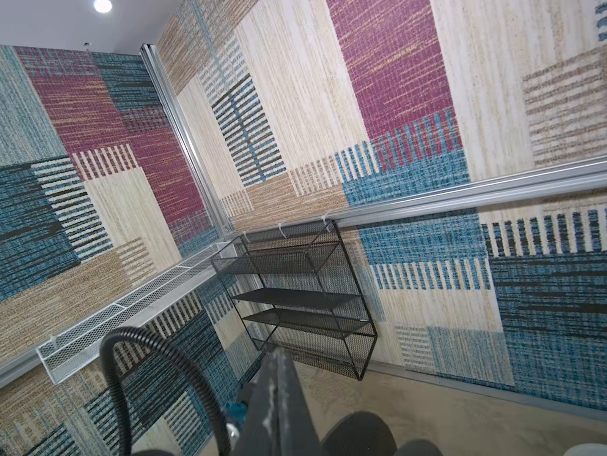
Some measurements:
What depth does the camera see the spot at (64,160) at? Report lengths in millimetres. Close to 508 millimetres.
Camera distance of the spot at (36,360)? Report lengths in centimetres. The camera is 42.5 centimetres from the spot at (36,360).
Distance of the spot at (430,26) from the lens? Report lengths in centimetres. I'd estimate 38.5 centimetres.
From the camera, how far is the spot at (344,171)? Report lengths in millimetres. Its depth is about 544 millimetres.
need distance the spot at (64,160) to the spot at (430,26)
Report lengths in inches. 28.6 inches
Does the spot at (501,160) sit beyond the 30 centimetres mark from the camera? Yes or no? Yes.
